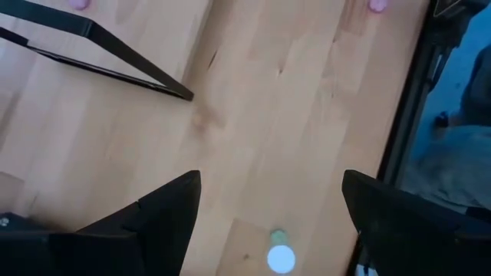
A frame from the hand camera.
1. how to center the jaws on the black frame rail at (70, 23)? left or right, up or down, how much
left: 0.111m, up: 0.070m
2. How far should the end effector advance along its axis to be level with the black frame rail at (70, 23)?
0.057m
